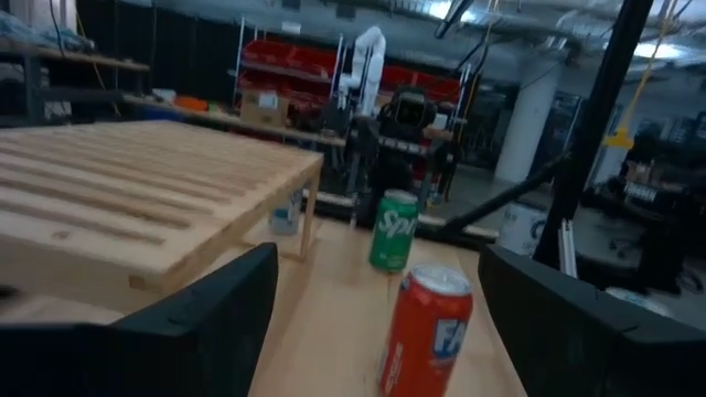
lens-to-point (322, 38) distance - 4.14 m
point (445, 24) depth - 4.16 m
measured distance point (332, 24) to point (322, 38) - 0.26 m
